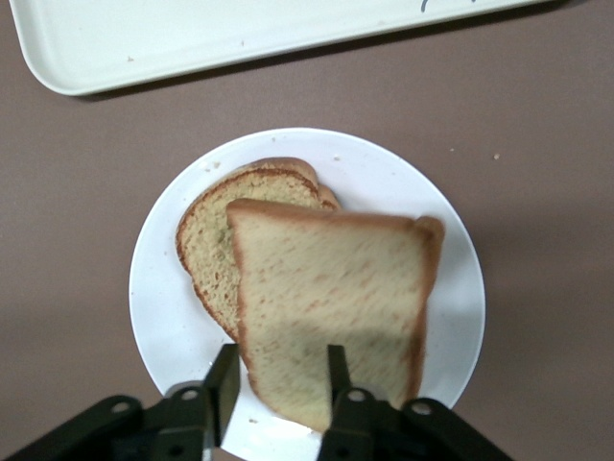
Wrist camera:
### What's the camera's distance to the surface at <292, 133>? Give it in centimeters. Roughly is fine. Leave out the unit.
22

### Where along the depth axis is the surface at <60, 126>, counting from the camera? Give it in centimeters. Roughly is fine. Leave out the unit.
27

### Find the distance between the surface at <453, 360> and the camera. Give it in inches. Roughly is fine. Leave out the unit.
9

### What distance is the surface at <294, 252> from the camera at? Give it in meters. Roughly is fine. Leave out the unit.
0.19

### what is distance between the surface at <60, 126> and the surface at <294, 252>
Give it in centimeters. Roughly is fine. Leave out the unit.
22

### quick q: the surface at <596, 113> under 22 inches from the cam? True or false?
true

